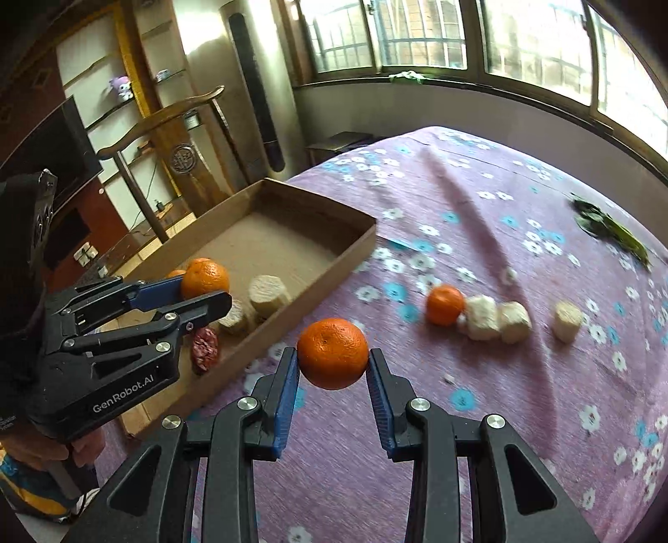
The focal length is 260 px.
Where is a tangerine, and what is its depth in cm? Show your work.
Location: (332, 349)
Edge pixels: (297, 353), (368, 353)
Size in the image = 368 - 297 = 71 px
True size ≈ 3.2 cm
Depth = focal length * true size / size in the image = 260 * 3.2 / 71 = 11.7 cm
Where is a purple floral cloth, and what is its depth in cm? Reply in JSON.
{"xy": [471, 214], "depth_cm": 26.9}
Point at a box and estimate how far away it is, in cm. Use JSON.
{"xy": [295, 234], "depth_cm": 30.6}
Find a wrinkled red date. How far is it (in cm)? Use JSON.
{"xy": [205, 340], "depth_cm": 19.9}
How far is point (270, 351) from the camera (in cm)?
21.4
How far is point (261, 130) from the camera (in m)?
1.55
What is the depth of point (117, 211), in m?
1.40
